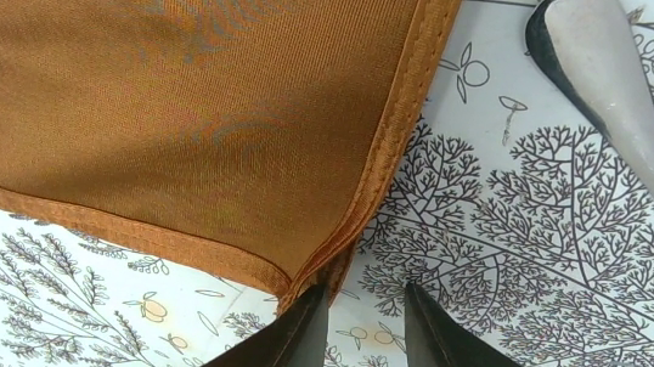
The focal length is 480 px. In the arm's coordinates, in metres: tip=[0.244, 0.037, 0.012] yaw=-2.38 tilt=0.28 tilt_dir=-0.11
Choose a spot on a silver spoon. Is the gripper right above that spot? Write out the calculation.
Silver spoon: at (579, 30)
Going straight down, the gripper lands at: (368, 285)
Offset right in the image ≈ 0.044 m
Offset up in the image ≈ 0.081 m
Image right, in the arm's axes = (cos(yaw), sin(yaw)) = (cos(-2.38), sin(-2.38)) = (-0.724, -0.690)
Image up, in the arm's axes = (-sin(yaw), cos(yaw)) = (0.690, -0.724)
Move = offset right × image right + offset up × image up = 0.044 × (-0.724, -0.690) + 0.081 × (0.690, -0.724) = (0.024, -0.089) m
New position = tip + move = (0.244, 0.037) + (0.024, -0.089) = (0.268, -0.052) m
Length of the move = √(0.024² + (-0.089)²) = 0.092 m
Lined up (within 0.02 m)? 0.092 ≥ 0.02, so no
